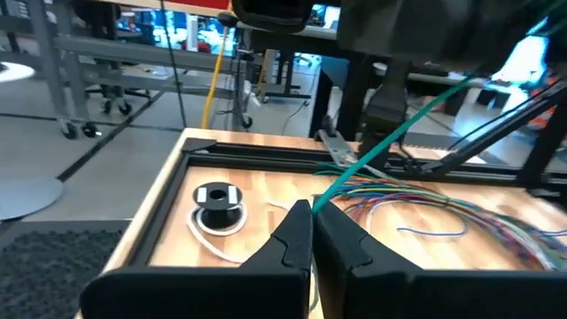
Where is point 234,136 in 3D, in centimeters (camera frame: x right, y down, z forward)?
(-12.0, -5.9, 66.7)

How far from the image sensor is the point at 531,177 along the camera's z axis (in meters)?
0.617

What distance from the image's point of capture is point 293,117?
3076 millimetres

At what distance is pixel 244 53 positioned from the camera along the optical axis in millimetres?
886

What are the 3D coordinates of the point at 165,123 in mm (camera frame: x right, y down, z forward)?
(-1080, -346, 2560)

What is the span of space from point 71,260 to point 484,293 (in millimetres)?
660

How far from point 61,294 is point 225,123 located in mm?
2003

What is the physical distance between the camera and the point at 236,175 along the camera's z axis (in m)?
0.517

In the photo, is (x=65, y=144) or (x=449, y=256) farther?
(x=65, y=144)

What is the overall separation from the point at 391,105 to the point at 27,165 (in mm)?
2132

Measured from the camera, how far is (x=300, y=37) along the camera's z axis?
813 mm

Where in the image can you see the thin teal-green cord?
(389, 141)

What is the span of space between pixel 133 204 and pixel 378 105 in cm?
146.6

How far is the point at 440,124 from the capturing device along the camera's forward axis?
11.720 ft

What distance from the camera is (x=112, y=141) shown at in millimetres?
2134

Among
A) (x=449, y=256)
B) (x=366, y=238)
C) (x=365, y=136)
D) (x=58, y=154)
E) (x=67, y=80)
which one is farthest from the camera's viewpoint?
(x=67, y=80)

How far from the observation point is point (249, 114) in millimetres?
2987

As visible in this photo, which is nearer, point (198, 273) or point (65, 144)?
point (198, 273)
